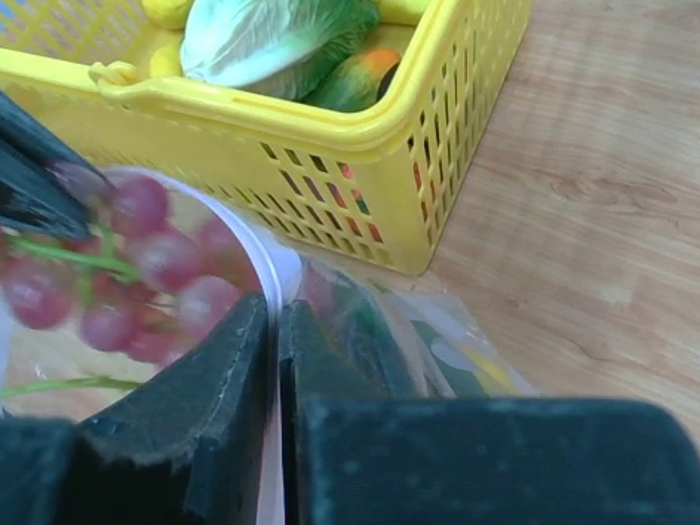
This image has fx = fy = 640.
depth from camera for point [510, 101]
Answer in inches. around 20.5 in
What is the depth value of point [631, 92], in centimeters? around 49.9 cm
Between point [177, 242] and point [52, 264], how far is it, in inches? around 1.5 in
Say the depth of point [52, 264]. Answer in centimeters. around 17.4 cm
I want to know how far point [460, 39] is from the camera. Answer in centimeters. around 33.3 cm
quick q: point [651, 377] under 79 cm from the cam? yes
